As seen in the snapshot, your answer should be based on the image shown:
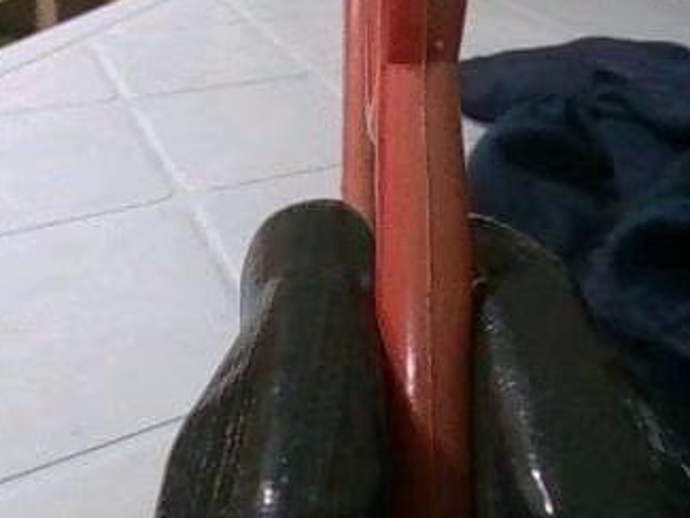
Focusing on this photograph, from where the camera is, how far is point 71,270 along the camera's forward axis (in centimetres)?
29.1

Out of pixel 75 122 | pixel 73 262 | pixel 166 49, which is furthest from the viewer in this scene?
pixel 166 49

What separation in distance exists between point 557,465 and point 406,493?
0.041ft

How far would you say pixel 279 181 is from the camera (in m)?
0.365

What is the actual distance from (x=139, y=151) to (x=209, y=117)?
5.1 centimetres

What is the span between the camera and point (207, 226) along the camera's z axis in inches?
12.82

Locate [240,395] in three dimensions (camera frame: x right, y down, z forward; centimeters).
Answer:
(-0.8, 1.0, 6.4)

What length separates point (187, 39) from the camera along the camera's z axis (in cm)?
52.7

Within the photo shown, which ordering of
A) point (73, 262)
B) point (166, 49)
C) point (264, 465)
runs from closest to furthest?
point (264, 465), point (73, 262), point (166, 49)

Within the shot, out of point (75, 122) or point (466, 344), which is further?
point (75, 122)

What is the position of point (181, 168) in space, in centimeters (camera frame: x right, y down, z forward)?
(-6.9, -3.9, 36.8)

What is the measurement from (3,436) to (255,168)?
0.588 feet

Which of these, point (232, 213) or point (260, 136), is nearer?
point (232, 213)

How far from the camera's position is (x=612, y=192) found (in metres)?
0.299

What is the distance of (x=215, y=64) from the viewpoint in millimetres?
490

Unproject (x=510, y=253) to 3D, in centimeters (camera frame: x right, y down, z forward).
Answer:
(1.5, -0.1, 7.6)

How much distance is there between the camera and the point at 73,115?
406 mm

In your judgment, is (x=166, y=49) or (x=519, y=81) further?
(x=166, y=49)

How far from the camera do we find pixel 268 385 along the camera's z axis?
0.063 m

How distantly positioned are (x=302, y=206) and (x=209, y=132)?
1.053 feet

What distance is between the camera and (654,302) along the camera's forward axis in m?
0.213
